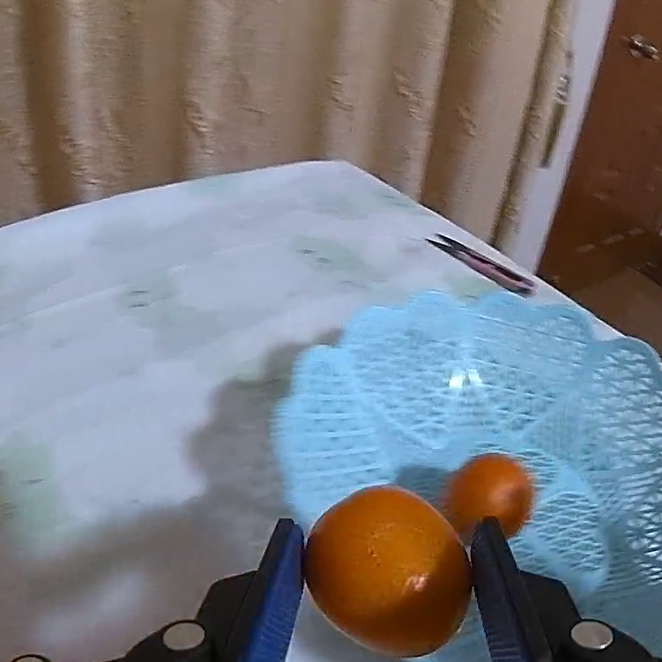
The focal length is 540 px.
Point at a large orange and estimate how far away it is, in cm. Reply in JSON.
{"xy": [385, 561], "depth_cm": 11.0}
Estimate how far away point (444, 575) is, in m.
0.113
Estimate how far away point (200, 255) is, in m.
0.375
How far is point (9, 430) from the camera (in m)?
0.235
